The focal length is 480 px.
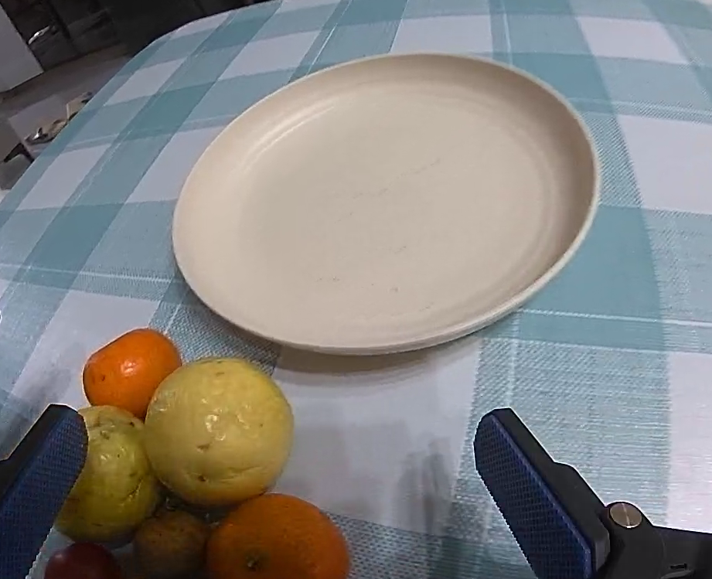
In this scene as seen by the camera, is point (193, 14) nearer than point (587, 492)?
No

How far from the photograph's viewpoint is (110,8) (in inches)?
71.31

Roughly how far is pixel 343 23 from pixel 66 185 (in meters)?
0.282

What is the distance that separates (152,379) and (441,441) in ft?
0.356

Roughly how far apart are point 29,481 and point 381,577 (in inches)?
4.25

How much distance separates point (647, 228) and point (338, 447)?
0.163 m

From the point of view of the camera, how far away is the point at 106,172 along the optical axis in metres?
0.324

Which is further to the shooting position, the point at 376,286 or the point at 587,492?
the point at 376,286

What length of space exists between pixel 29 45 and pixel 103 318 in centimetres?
312.2

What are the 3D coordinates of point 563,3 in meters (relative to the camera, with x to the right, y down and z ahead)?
(0.191, -0.242, 0.330)

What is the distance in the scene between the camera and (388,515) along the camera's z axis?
14.3 centimetres

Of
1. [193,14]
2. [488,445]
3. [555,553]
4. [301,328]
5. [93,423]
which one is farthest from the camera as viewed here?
[193,14]

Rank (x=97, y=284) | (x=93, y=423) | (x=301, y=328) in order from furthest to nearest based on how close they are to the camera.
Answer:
1. (x=97, y=284)
2. (x=301, y=328)
3. (x=93, y=423)

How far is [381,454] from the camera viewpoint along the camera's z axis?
0.156 m

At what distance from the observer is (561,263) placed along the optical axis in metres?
0.154

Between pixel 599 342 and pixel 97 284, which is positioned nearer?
pixel 599 342

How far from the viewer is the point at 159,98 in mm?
383

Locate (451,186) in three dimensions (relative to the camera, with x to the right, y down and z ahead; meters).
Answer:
(0.046, -0.048, 0.220)

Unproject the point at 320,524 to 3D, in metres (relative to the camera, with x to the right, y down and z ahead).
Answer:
(-0.008, 0.068, 0.125)

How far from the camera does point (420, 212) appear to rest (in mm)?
214

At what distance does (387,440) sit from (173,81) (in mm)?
394

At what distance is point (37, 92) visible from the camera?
215.1 centimetres

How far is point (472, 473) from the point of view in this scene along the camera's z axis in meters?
0.145
